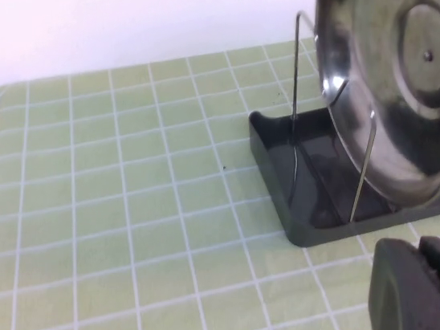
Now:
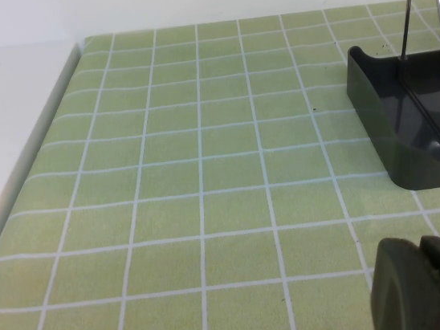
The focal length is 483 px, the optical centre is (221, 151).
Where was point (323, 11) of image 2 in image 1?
[225, 53]
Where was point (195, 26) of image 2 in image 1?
[108, 72]
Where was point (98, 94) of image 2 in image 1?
[22, 158]
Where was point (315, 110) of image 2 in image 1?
[224, 168]
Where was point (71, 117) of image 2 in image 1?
[0, 187]
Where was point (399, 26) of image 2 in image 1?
[291, 71]
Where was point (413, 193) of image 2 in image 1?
[304, 251]
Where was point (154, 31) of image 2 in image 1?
[68, 78]
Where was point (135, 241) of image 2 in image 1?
[79, 319]
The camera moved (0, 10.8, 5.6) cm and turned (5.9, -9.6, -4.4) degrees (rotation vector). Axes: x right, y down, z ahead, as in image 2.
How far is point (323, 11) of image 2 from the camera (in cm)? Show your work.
Same point in image 1: (225, 53)
Lens distortion: small
With the camera's turn undone = (225, 53) rotated by (-5.9, 9.6, 4.4) degrees = (312, 106)
Shift in y = 106 - 11 = 95 px
Pixels from centre = 106 - 151 = -45 px
Depth = (focal length · move down - pixels from centre · move ahead) / shift = (483 · 10.8 - (-45) · 5.6) / 95 = (5216.4 - (-252)) / 95 = 5468.4 / 95 = 57.6 cm
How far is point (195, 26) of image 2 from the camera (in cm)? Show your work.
Same point in image 1: (108, 72)
Lens distortion: small
With the camera's turn undone = (108, 72) rotated by (-5.9, 9.6, 4.4) degrees = (196, 119)
Shift in y = 119 - 26 = 93 px
Pixels from centre = 119 - 151 = -32 px
Depth = (focal length · move down - pixels from centre · move ahead) / shift = (483 · 10.8 - (-32) · 5.6) / 93 = (5216.4 - (-179.2)) / 93 = 5395.6 / 93 = 58.0 cm
